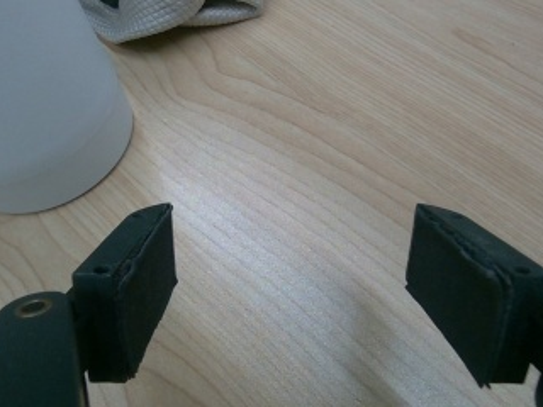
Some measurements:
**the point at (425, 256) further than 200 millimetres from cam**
no

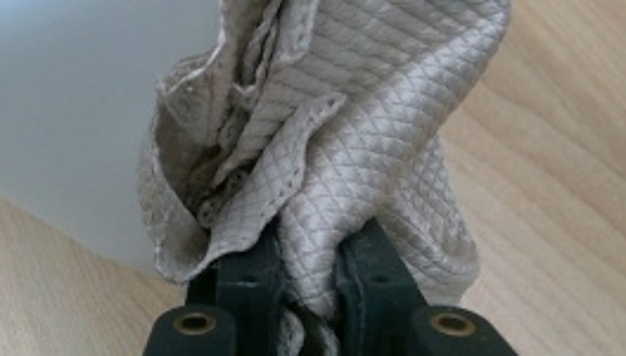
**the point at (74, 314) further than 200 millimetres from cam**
no

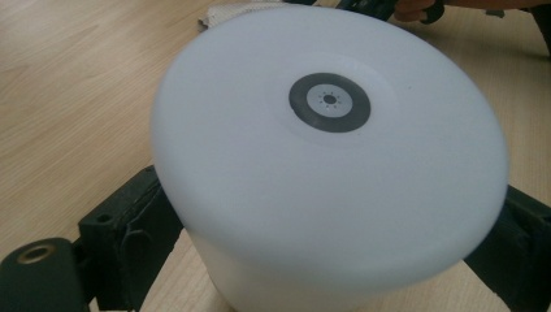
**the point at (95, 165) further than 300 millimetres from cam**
no

